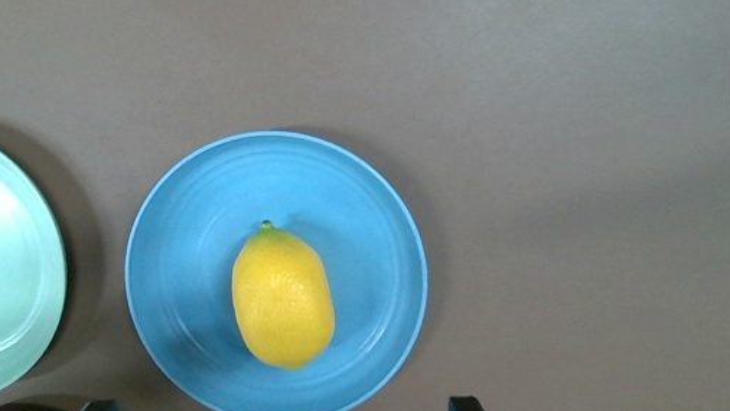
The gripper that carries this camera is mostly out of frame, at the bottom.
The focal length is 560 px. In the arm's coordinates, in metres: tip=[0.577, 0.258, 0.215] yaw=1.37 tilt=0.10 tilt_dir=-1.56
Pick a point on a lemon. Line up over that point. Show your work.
Lemon: pixel (282, 294)
Where the gripper would land: (333, 249)
Error right in the image ≈ -0.026 m
Error up in the image ≈ -0.013 m
Image right, in the arm's axes = (cos(yaw), sin(yaw)) = (cos(1.37), sin(1.37)) = (0.199, 0.980)
Image up, in the arm's axes = (-sin(yaw), cos(yaw)) = (-0.980, 0.199)
Move = error right × image right + error up × image up = -0.026 × (0.199, 0.980) + (-0.013) × (-0.980, 0.199) = (0.008, -0.028) m
New position = tip + move = (0.577, 0.258) + (0.008, -0.028) = (0.585, 0.230) m
Length of the move = √(0.008² + (-0.028)²) = 0.029 m
Lined up to begin with (within 0.02 m)? 0.029 ≥ 0.02, so no
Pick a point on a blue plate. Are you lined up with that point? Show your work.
Blue plate: pixel (300, 182)
Where the gripper would land: (333, 249)
Error right in the image ≈ -0.022 m
Error up in the image ≈ 0.046 m
Image right, in the arm's axes = (cos(yaw), sin(yaw)) = (cos(1.37), sin(1.37)) = (0.199, 0.980)
Image up, in the arm's axes = (-sin(yaw), cos(yaw)) = (-0.980, 0.199)
Move = error right × image right + error up × image up = -0.022 × (0.199, 0.980) + 0.046 × (-0.980, 0.199) = (-0.049, -0.012) m
New position = tip + move = (0.577, 0.258) + (-0.049, -0.012) = (0.528, 0.246) m
Length of the move = √((-0.049)² + (-0.012)²) = 0.050 m
Lined up (within 0.02 m)? 0.050 ≥ 0.02, so no
